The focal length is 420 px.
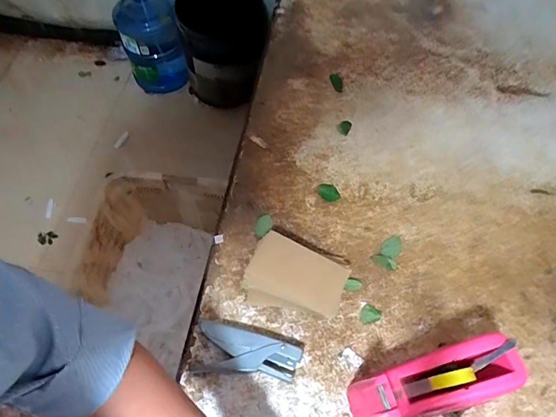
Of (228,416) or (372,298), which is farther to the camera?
(372,298)

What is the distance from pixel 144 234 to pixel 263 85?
760 millimetres

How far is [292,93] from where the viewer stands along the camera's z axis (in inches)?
33.11

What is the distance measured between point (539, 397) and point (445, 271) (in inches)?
8.18

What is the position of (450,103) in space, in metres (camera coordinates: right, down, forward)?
(0.354, -0.216, 0.853)

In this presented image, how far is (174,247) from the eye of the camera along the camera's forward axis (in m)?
1.362

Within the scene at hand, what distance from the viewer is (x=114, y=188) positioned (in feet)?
4.112

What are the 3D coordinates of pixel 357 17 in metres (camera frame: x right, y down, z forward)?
(0.189, -0.454, 0.988)

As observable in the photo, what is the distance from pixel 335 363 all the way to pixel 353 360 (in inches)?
1.05

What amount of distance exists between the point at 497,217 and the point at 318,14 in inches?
24.56

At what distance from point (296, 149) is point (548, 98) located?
0.545 m

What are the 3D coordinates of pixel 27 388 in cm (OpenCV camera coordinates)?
(-18.7, 13.5, 31.1)

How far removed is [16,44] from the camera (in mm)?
1633

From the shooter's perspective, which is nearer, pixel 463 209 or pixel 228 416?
pixel 228 416

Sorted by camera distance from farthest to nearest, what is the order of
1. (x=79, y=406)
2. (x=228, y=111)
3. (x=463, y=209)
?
(x=228, y=111)
(x=463, y=209)
(x=79, y=406)

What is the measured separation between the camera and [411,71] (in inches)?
34.88

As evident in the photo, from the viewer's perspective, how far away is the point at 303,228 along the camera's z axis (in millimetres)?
697

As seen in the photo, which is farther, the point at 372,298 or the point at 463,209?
the point at 463,209

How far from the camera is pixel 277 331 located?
61.6 cm

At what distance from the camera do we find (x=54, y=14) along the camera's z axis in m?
1.443

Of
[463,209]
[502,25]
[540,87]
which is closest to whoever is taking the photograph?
[463,209]

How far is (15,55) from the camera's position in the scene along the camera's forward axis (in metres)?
1.689

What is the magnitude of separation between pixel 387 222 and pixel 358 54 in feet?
1.401
